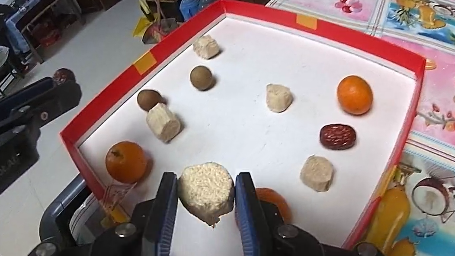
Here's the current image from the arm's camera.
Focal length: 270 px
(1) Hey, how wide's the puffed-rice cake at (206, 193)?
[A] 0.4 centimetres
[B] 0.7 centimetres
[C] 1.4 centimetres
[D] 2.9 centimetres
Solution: D
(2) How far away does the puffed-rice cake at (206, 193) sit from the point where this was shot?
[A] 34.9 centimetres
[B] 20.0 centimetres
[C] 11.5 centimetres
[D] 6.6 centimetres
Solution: C
